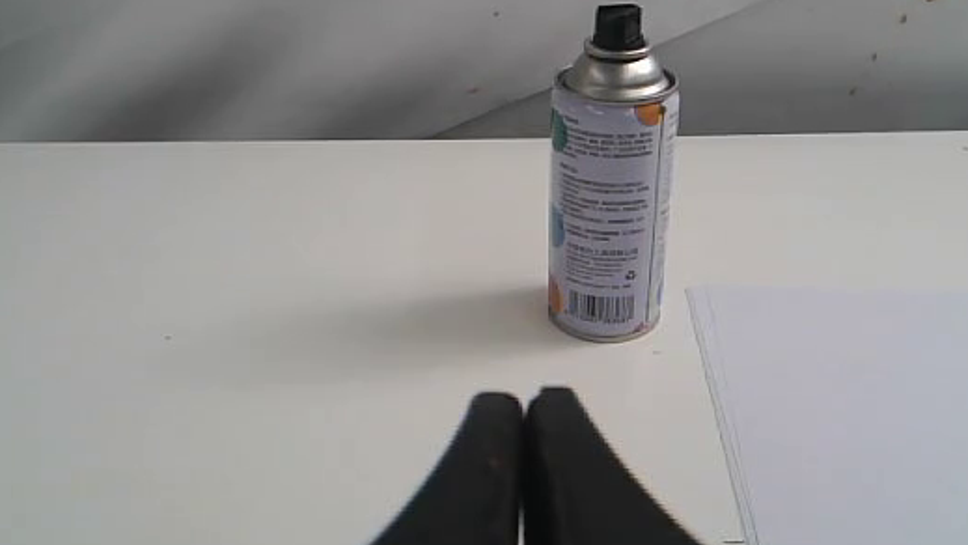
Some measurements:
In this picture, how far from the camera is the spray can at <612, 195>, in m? 0.437 m.
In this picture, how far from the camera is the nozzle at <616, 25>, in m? 0.417 m.
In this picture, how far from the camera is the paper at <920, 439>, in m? 0.401 m.
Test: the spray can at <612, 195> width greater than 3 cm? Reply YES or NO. YES.
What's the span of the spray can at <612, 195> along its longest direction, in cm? 16.6 cm.
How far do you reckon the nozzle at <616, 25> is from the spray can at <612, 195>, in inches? 3.1 in.
